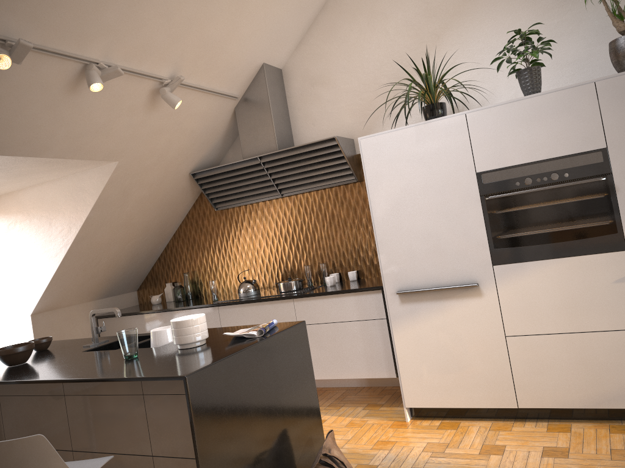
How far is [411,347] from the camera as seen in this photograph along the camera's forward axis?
3.68m

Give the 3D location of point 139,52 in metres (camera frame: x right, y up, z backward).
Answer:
(-1.16, 1.06, -3.62)

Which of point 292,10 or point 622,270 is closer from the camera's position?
point 622,270

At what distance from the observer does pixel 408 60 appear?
441cm

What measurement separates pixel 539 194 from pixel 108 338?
2.92 metres

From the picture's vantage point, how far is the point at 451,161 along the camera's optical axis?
11.5 ft

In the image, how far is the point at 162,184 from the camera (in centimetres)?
487

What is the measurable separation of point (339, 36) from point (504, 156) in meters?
2.02

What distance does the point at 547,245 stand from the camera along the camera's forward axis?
326 cm

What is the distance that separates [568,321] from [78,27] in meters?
3.37

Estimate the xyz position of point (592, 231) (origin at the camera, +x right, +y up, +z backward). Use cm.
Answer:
(163, -12, -315)

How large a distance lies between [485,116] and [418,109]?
1043 millimetres

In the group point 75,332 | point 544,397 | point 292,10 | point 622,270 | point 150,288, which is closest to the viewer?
point 622,270

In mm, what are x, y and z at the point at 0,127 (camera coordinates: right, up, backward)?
(-1872, 505, -3243)

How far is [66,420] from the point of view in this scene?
2996 millimetres

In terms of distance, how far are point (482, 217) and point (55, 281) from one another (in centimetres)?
361

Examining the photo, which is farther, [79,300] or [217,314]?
[79,300]

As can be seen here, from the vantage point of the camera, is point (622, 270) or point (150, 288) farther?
point (150, 288)

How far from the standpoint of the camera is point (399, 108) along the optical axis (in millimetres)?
4461

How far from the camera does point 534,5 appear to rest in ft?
13.0

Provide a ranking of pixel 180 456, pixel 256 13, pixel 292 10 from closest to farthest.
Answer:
pixel 180 456, pixel 256 13, pixel 292 10

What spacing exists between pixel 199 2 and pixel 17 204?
258 centimetres

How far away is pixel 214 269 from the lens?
5.42m
